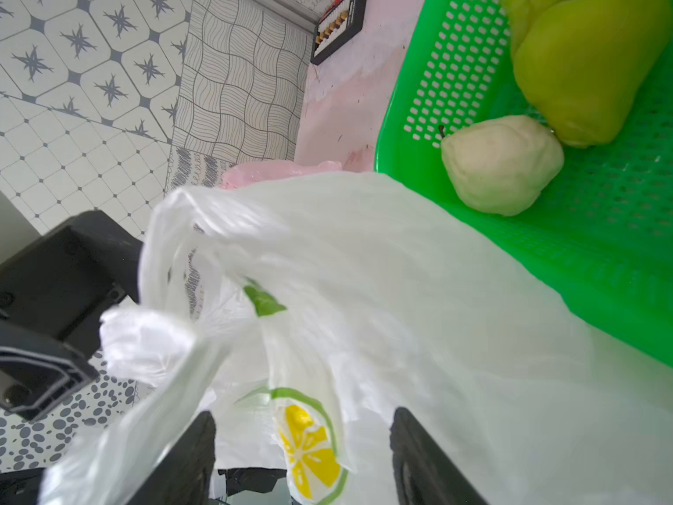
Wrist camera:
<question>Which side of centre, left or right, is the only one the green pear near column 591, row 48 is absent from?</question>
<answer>Left</answer>
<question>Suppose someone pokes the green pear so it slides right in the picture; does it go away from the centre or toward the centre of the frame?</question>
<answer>Away from the centre</answer>
